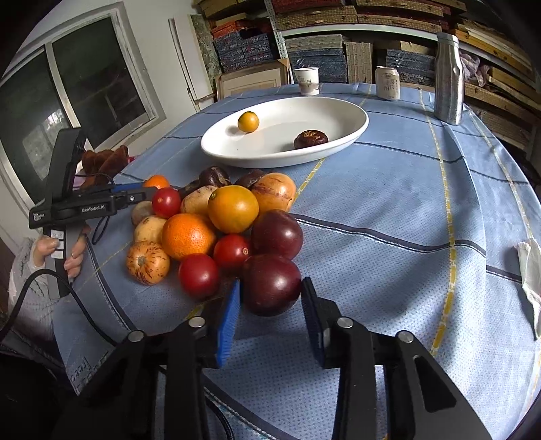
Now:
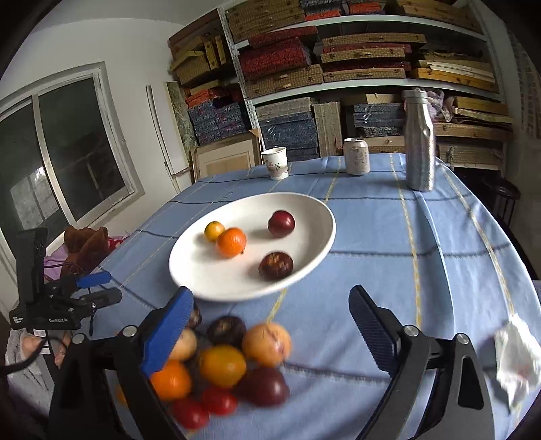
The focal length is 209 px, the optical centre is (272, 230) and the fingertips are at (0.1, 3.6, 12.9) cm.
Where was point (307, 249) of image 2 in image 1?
[341, 133]
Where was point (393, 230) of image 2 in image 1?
[421, 140]
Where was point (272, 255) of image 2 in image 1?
[308, 131]
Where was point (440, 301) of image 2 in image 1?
[467, 196]
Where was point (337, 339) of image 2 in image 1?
[376, 202]
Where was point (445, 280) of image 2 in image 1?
[471, 182]
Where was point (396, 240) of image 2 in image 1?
[424, 146]
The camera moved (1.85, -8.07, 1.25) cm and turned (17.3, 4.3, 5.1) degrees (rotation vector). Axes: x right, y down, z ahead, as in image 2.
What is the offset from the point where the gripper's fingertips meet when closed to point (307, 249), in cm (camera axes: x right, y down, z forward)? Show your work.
In image 1: (341, 133)
Lens distortion: too large to triangulate
Depth: about 28.6 cm
Right of the camera = (x - centre x) * depth / focal length = (307 - 272) * 28.6 / 209 = 4.8 cm
Down from the camera = (y - centre y) * depth / focal length = (249 - 230) * 28.6 / 209 = 2.6 cm
Offset = (right, down, depth) - fingertips = (4.8, 2.6, 28.6) - (0.1, 3.6, 12.9) = (4.7, -1.0, 15.7) cm
If I closed now, would that point be between the fingertips? no
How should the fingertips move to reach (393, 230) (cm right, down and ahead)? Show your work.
In image 1: (421, 140)
Lens distortion: too large to triangulate
Depth: about 28.0 cm
Right of the camera: about 18.6 cm
Down from the camera: about 0.0 cm
Offset = (right, down, depth) - fingertips = (18.6, 0.0, 28.0) - (0.1, 3.6, 12.9) = (18.5, -3.6, 15.1) cm
If I closed now, would that point be between the fingertips? no
